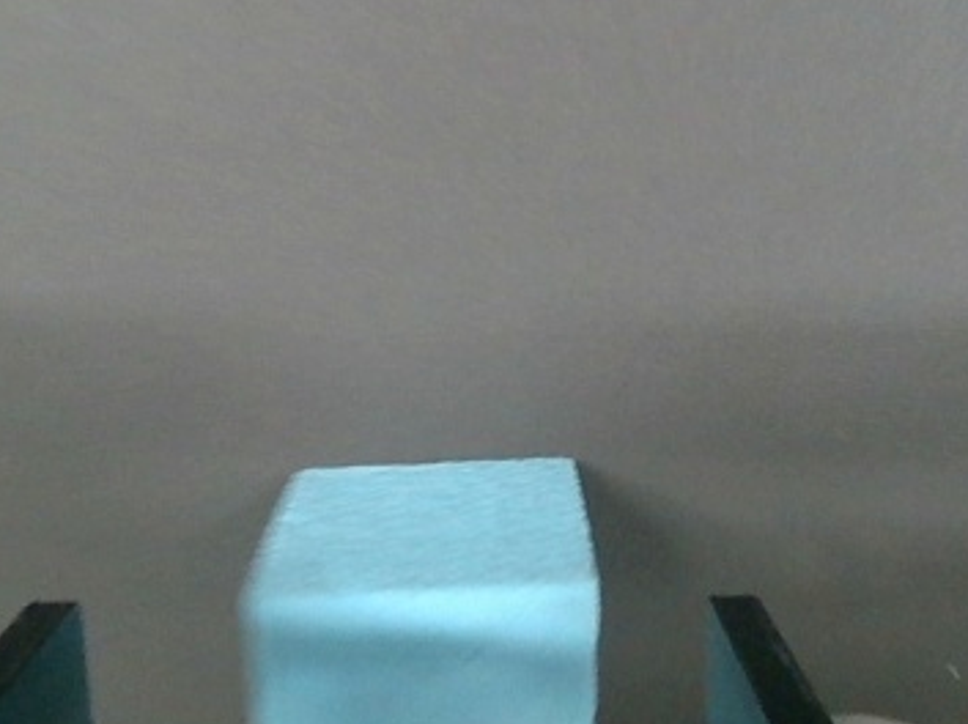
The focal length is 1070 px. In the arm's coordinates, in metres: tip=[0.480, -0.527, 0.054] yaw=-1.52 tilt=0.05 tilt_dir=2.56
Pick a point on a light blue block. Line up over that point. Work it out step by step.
Light blue block: pixel (423, 684)
Spot straight below the gripper: (403, 648)
Gap right in the picture ≈ 0.003 m
Gap up in the picture ≈ -0.006 m
Picture right, in the arm's axes = (cos(yaw), sin(yaw)) = (cos(-1.52), sin(-1.52)) = (0.051, -0.999)
Picture up, in the arm's axes = (-sin(yaw), cos(yaw)) = (0.999, 0.051)
Move = gap right × picture right + gap up × picture up = 0.003 × (0.051, -0.999) + (-0.006) × (0.999, 0.051) = (-0.006, -0.003) m
New position = tip + move = (0.480, -0.527) + (-0.006, -0.003) = (0.474, -0.530) m
Distance to move = √((-0.006)² + (-0.003)²) = 0.007 m
Lined up before moving (within 0.02 m)? 0.007 < 0.02, so yes
